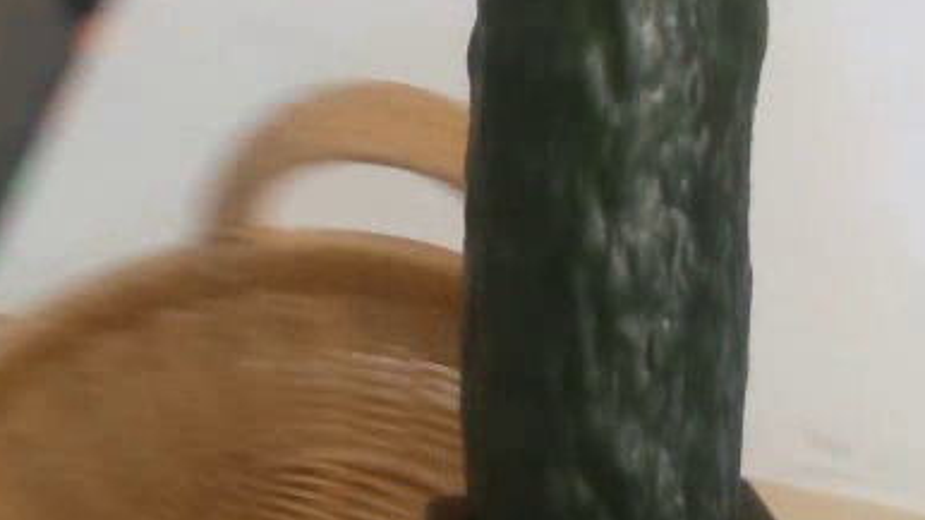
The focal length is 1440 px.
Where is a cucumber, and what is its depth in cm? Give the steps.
Pixel: (617, 39)
Edge pixels: (466, 265), (749, 280)
Span in pixels = √((749 - 466)² + (280 - 265)²) = 283 px
Real span ≈ 3.0 cm
Depth = focal length × real span / span in pixels = 1440 × 3.0 / 283 = 15.3 cm
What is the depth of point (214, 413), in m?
0.451
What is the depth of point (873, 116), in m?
0.515
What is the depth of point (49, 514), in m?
0.442
